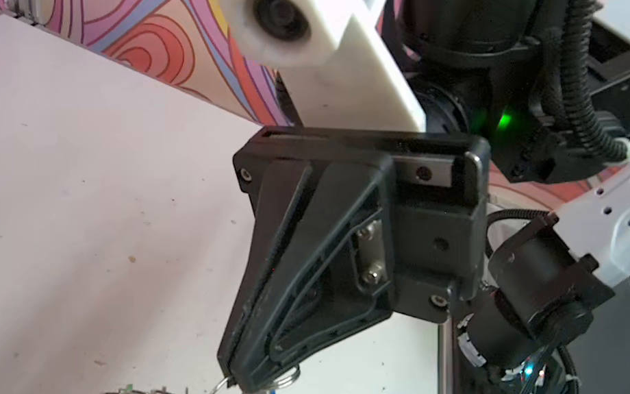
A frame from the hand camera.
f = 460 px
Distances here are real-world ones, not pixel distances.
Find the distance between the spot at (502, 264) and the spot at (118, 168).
around 41.2 centimeters

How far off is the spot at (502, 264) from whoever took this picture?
around 43.1 centimeters

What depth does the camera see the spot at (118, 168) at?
around 51.6 centimeters

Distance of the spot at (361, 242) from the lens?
around 17.9 centimeters

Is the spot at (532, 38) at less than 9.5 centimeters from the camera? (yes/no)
no

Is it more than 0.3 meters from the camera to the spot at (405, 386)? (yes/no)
yes

